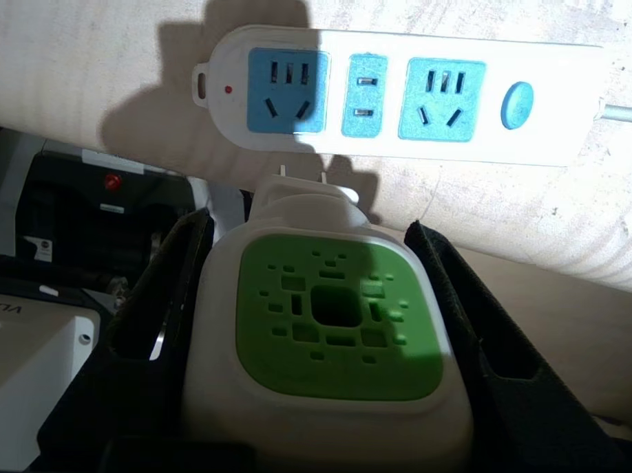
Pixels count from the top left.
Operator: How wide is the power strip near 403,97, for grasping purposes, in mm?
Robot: 49 millimetres
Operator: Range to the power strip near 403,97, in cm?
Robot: 18.4 centimetres
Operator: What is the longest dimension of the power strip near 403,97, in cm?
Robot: 17.7 centimetres
